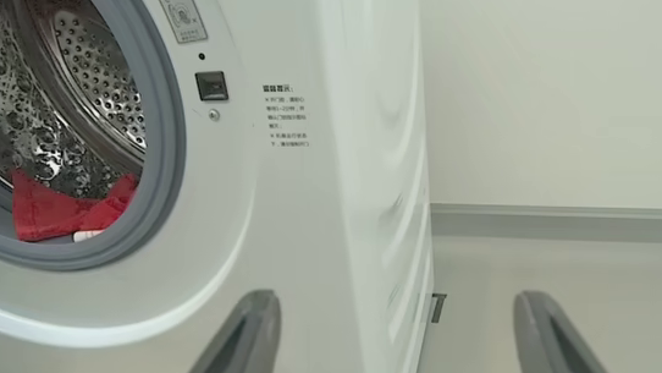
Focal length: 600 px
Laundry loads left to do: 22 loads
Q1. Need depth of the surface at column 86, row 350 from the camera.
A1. 21.3 inches

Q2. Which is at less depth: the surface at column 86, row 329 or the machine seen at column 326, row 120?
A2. the machine seen at column 326, row 120

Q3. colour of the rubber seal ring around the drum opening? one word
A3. Gray

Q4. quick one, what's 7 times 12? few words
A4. It's 84

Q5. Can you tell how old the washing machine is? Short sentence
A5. I can't tell the washing machine's age from the photo.

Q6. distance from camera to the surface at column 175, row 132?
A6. 17.3 inches

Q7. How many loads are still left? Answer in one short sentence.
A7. There are 22 loads left to do.

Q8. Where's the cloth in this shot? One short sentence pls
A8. The cloth is inside the drum of the washing machine, near the door opening.

